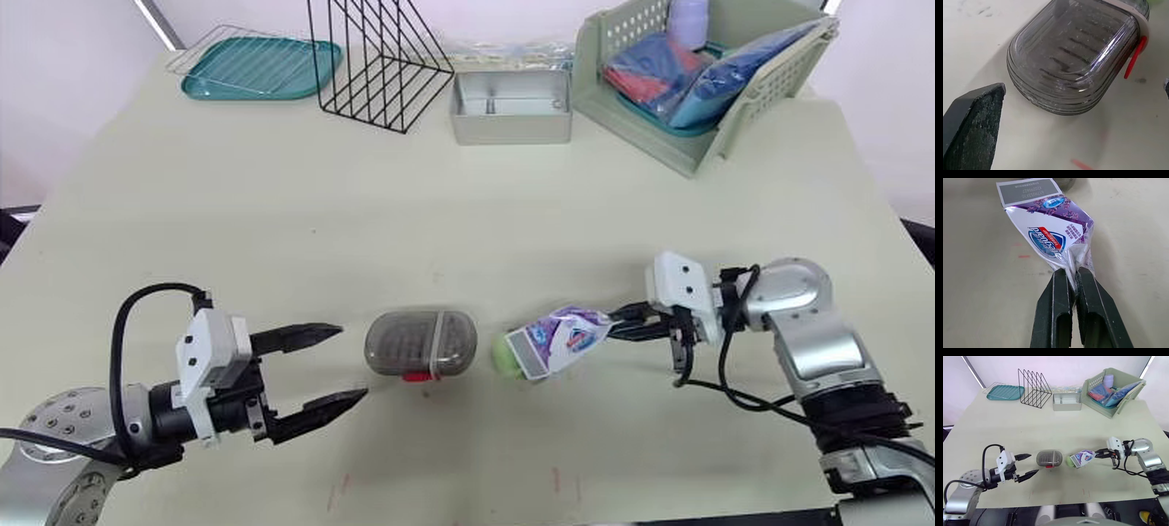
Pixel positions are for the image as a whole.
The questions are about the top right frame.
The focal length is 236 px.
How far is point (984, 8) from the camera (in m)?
0.211
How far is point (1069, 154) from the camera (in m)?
0.133
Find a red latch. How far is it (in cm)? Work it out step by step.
Pixel: (1133, 58)
Opposite edges: (1124, 78), (1146, 36)
Span in pixels = sqrt((1146 - 1124)^2 + (78 - 36)^2) = 47 px
Real span ≈ 3.2 cm
Distance = focal length * real span / span in pixels = 236 * 3.2 / 47 = 16.1 cm
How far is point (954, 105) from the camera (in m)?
0.072
